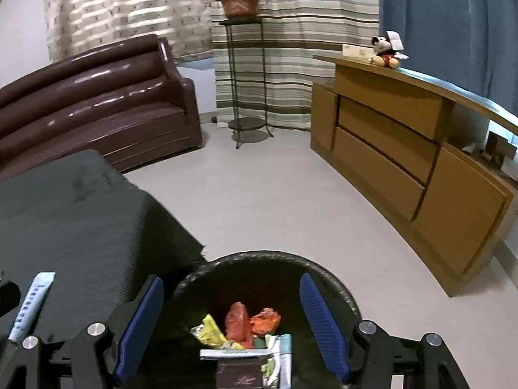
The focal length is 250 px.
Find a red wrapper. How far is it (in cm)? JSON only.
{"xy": [237, 321], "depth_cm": 33.6}
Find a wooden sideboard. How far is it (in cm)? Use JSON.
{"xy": [392, 131], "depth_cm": 83.4}
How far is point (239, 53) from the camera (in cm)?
167.1
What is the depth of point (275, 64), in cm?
166.9
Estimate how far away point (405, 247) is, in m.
0.891
